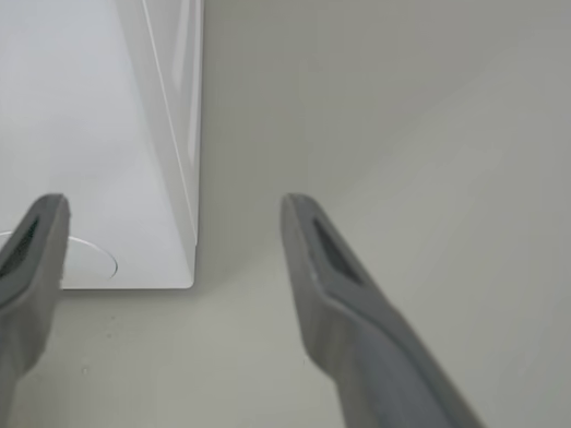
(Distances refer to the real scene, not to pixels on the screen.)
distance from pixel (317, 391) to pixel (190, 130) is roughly 24.7 centimetres
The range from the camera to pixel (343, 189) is 56.2 centimetres.
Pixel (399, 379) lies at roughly 7.9 centimetres from the camera.
